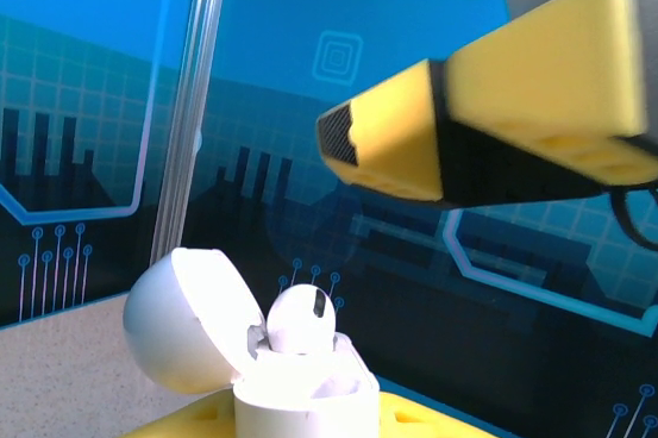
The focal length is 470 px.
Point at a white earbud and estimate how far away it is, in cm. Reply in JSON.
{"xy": [300, 325], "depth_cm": 8.2}
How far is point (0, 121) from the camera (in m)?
0.58
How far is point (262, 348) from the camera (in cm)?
8.1
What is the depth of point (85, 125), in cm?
68.5
